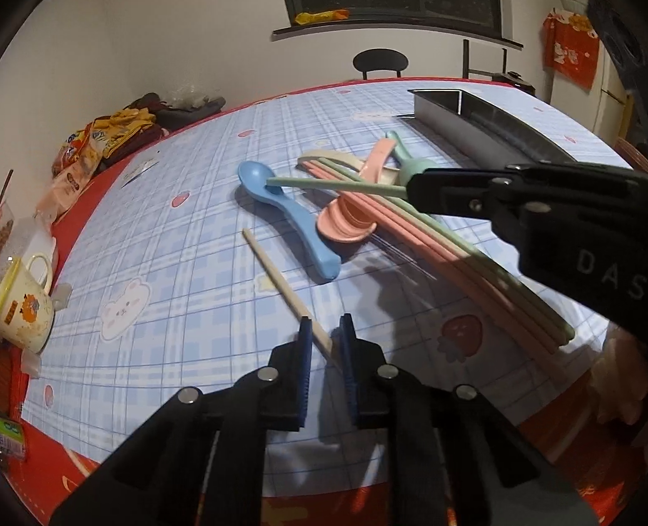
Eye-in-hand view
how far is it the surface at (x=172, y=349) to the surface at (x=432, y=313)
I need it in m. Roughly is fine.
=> 0.16 m.
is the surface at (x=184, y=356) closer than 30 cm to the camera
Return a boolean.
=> True
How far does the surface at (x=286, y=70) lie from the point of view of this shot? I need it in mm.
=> 958 mm.
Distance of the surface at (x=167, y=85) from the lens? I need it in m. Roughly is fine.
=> 0.84 m.
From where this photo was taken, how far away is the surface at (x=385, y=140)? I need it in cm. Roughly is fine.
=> 22 cm.
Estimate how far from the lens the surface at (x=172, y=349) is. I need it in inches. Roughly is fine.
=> 5 in.
